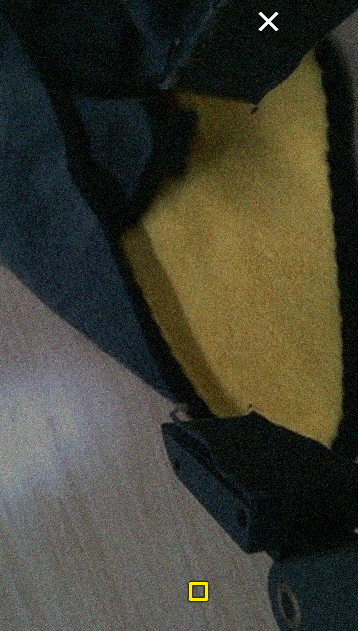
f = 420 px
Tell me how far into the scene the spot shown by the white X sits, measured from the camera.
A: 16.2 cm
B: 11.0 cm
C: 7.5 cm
C
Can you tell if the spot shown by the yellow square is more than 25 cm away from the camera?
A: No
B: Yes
A
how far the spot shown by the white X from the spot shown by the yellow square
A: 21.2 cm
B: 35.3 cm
A
